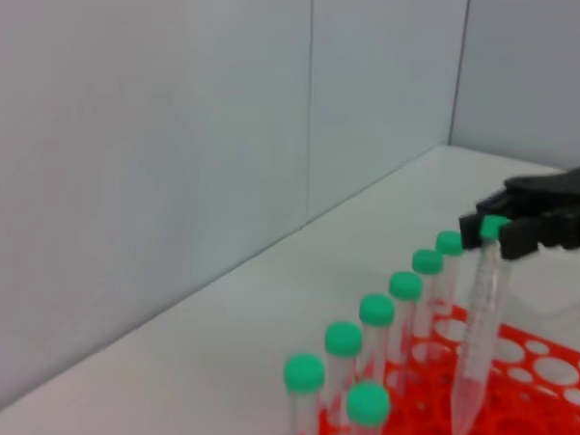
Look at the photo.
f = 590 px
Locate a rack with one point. <551, 368>
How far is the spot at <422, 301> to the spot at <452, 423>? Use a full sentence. The distance of the spot at <422, 301> from the spot at <452, 423> is about 8.5cm.
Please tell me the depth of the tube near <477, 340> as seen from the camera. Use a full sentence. The z-distance from the camera to the tube near <477, 340> is 35.2cm.
